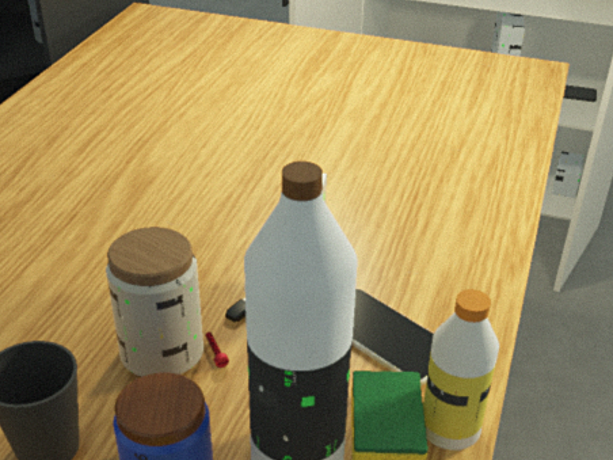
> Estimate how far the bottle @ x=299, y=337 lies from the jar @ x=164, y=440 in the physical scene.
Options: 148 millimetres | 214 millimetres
148 millimetres
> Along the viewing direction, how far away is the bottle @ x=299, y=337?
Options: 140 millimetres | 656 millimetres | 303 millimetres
656 millimetres
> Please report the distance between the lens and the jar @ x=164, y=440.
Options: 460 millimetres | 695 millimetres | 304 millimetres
695 millimetres
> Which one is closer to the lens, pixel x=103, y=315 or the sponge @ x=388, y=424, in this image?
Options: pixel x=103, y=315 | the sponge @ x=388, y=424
the sponge @ x=388, y=424
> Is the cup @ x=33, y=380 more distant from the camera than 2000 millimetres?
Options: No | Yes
No
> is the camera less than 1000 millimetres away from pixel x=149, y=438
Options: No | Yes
Yes
